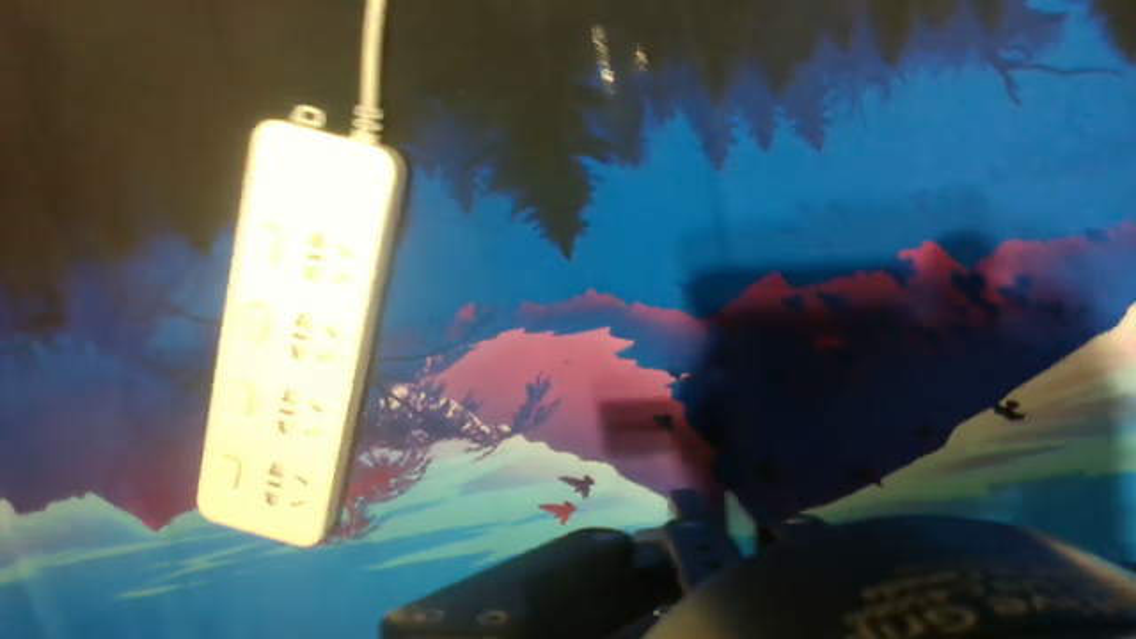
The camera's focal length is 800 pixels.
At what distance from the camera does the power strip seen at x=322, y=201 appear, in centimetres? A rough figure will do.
39 cm

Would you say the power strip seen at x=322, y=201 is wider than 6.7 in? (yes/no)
no

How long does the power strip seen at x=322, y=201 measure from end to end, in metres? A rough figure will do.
0.22 m

